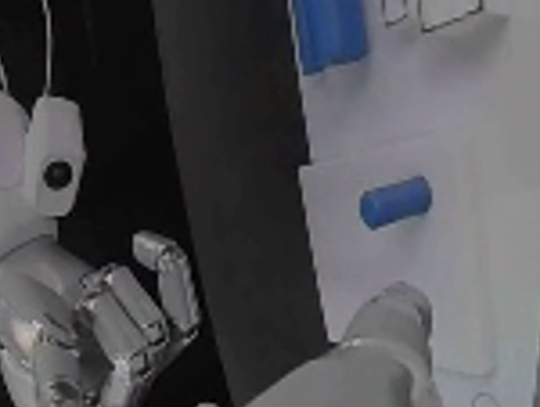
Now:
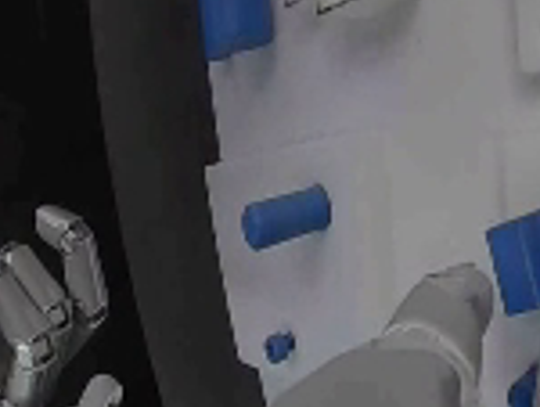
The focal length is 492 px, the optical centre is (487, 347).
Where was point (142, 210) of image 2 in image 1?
[216, 216]
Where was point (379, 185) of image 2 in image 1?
[474, 174]
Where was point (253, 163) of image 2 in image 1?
[347, 163]
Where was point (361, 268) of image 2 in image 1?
[459, 244]
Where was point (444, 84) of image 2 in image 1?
[532, 89]
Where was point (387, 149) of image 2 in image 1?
[480, 144]
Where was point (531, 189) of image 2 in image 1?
out of view
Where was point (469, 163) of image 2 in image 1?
out of view
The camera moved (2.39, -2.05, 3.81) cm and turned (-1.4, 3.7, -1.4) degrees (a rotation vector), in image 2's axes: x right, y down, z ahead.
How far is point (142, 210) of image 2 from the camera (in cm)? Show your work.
Match in image 1: (216, 216)
Lens distortion: too large to triangulate
Estimated depth ≈ 38.4 cm
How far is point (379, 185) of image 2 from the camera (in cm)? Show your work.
Match in image 1: (474, 174)
Lens distortion: too large to triangulate
Estimated depth ≈ 19.1 cm
